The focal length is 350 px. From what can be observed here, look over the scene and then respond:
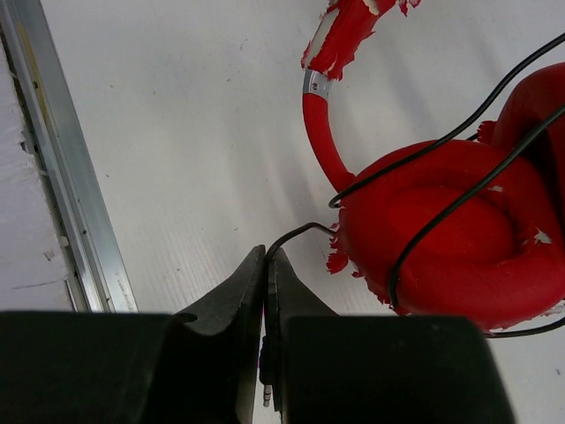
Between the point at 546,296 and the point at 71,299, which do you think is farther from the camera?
the point at 71,299

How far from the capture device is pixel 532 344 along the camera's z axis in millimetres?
278

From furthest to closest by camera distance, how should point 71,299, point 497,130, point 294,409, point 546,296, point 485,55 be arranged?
point 485,55, point 71,299, point 497,130, point 546,296, point 294,409

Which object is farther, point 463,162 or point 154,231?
point 154,231

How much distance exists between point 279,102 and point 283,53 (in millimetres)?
46

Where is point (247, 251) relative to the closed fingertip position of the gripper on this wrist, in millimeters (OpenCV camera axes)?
(-23, 11, 135)

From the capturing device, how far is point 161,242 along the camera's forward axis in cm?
28.5

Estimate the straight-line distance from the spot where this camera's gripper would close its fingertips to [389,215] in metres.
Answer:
0.056

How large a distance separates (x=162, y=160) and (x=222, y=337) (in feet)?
0.903

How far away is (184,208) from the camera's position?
0.947 feet

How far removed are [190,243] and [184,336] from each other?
0.260 metres

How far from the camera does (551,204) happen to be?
14.5cm

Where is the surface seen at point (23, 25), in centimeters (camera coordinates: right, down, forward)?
(-23.8, -17.6, 31.4)

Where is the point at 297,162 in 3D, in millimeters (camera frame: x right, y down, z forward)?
(13, -46, 294)

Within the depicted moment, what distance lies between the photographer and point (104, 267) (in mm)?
283

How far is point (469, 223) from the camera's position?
0.149 meters

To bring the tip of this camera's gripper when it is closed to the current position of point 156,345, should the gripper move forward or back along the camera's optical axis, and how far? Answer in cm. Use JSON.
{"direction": "back", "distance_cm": 11.7}

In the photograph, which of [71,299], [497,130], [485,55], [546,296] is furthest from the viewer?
[485,55]

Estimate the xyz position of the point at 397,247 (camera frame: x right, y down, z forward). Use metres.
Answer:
(0.049, 0.013, 0.146)

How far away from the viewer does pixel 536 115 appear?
144 mm

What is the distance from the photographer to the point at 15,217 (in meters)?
0.284

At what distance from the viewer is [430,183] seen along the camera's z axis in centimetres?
15.5

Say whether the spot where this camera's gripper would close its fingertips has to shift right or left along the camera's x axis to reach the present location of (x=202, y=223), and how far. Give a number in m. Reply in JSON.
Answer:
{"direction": "left", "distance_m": 0.060}

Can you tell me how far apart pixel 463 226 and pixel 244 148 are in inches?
7.63

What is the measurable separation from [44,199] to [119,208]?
2.48 inches

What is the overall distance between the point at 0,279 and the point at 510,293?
35.0 centimetres

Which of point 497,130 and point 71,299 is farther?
point 71,299
